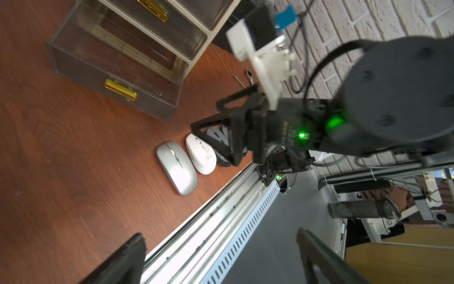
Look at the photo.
In the direction the gripper is pointing, how far off is the metal rail at 220,221?
A. 36.7 cm
B. 19.9 cm

B.

How far to the left or right of where the gripper is pointing is the metal rail at 220,221? [centimeters]

left by 0.6 cm

